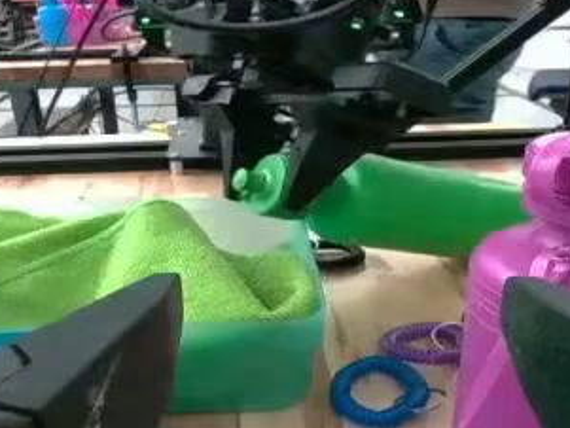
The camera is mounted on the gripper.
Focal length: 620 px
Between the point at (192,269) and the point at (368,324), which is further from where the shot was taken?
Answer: the point at (368,324)
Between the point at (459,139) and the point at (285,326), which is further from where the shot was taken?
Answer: the point at (459,139)
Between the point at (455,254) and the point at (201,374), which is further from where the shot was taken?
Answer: the point at (455,254)
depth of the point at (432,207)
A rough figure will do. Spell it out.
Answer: three hundred ninety-eight millimetres
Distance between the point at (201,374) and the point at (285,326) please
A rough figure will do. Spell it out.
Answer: fifty-two millimetres
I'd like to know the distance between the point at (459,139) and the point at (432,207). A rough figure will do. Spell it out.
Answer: four hundred twenty-five millimetres
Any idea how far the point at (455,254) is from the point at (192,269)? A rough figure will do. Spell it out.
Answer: one hundred ninety-nine millimetres
